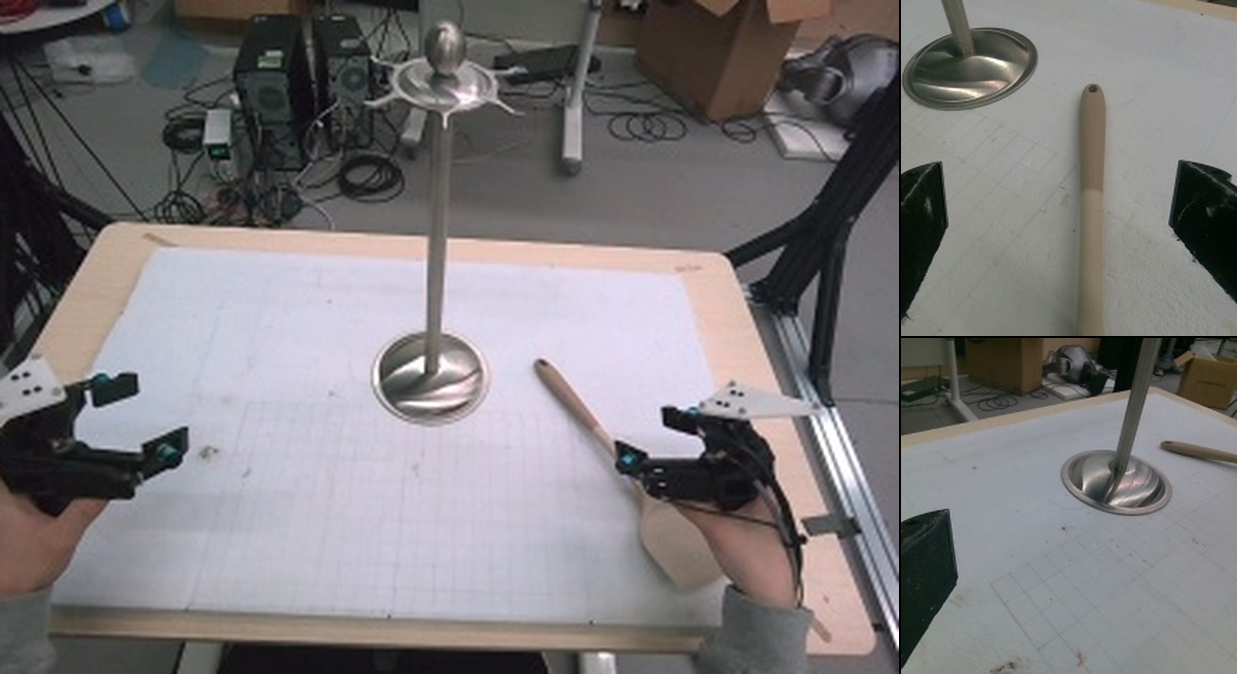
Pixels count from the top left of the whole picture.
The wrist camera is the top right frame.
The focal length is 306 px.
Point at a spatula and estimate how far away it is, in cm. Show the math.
Position in the image: (1093, 210)
Edges: (1080, 209), (1102, 210)
Span in the image = √((1102 − 1080)² + (210 − 209)²) = 22 px
Physical span ≈ 1.4 cm
Depth = focal length × physical span ÷ span in the image = 306 × 1.4 ÷ 22 = 19.5 cm
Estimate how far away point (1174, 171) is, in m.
0.22
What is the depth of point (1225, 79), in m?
0.27
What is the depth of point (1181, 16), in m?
0.35
